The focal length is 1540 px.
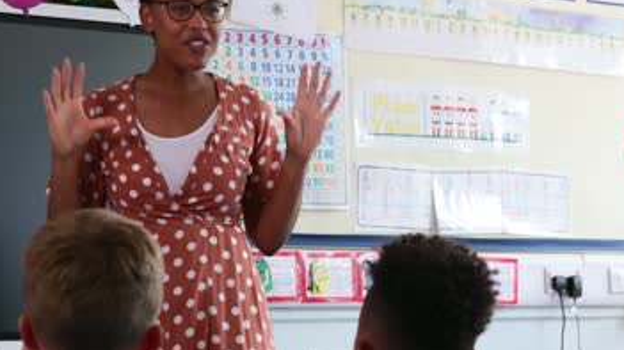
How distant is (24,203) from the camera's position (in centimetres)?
409

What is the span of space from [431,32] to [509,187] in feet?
1.89

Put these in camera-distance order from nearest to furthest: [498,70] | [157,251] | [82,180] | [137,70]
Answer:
[157,251]
[82,180]
[137,70]
[498,70]

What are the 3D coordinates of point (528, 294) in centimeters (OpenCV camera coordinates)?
(71, 39, 502)

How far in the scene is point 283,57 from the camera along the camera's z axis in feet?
15.3

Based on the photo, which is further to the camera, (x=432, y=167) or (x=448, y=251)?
(x=432, y=167)

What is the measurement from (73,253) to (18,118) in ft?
7.77

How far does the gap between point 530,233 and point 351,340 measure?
77 cm

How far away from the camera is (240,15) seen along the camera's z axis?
181 inches

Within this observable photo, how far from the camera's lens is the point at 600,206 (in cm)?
523

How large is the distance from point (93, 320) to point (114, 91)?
1.11 m

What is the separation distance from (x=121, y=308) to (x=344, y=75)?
3036mm

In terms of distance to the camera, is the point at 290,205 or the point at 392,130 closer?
the point at 290,205

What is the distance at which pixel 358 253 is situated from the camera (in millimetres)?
4743

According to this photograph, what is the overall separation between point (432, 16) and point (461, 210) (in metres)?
0.63

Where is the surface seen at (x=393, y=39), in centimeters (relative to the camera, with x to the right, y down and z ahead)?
(26, -43, 487)

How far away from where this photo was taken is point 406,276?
207 cm

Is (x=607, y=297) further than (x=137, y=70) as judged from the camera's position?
Yes

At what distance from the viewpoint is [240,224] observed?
2905mm

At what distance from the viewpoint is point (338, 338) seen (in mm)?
4709

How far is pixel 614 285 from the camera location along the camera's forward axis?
520 centimetres

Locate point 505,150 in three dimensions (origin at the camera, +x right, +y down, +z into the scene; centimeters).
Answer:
(64, -8, 507)

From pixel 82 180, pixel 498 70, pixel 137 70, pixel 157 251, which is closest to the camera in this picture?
pixel 157 251
